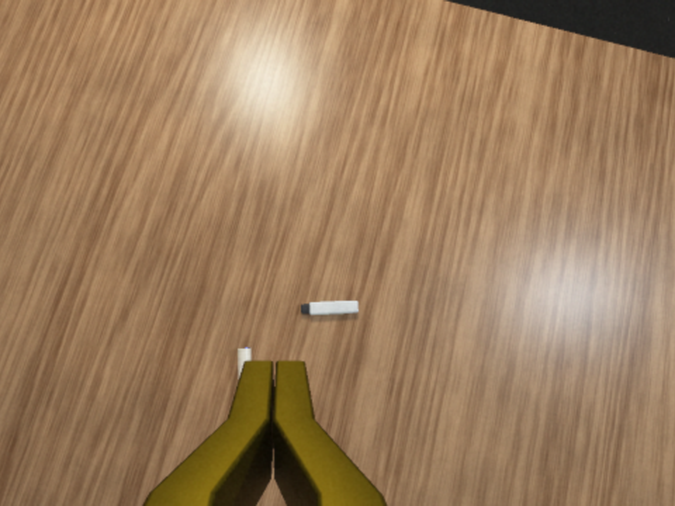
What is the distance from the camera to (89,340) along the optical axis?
0.347m

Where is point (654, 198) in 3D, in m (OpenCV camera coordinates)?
(0.274, -0.047, 0.430)

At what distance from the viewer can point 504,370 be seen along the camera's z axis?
38.3 centimetres

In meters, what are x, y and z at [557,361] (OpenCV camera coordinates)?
(0.175, 0.088, 0.390)

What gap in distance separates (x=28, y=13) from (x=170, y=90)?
15.2 cm

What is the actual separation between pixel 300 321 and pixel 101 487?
192mm

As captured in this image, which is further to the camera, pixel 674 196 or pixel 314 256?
pixel 674 196

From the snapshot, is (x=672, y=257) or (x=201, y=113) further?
(x=672, y=257)

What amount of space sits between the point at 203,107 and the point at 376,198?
0.562 feet

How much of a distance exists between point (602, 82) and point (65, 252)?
0.497 m

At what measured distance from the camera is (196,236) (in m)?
0.373

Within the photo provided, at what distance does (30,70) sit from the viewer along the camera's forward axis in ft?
1.259

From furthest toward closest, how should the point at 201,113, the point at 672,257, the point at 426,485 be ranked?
the point at 672,257, the point at 201,113, the point at 426,485

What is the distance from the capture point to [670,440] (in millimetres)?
389

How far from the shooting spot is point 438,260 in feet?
1.296

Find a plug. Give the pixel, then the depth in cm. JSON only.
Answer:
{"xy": [329, 308], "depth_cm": 36.9}

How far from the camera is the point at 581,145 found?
0.432 meters

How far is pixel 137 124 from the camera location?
1.267ft
